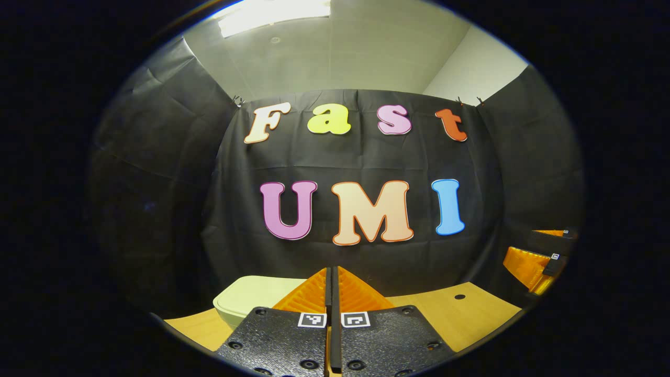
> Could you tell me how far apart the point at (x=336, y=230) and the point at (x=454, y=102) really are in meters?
The vector from the point at (x=336, y=230) to the point at (x=454, y=102) has a length of 1.141 metres.
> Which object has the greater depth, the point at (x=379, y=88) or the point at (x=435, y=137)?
Of the two, the point at (x=379, y=88) and the point at (x=435, y=137), the farther is the point at (x=379, y=88).
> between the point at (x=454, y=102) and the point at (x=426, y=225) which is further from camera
Of the point at (x=454, y=102) and the point at (x=426, y=225), the one sitting further away is the point at (x=454, y=102).
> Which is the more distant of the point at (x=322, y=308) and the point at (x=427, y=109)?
Comparing the point at (x=427, y=109) and the point at (x=322, y=308), the more distant object is the point at (x=427, y=109).
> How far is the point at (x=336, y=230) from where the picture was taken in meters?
Relative to the camera, the point at (x=336, y=230) sits at a depth of 0.669 metres.
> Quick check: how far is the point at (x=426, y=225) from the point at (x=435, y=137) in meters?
Going straight from the point at (x=426, y=225) to the point at (x=435, y=137) covers 0.501 metres.
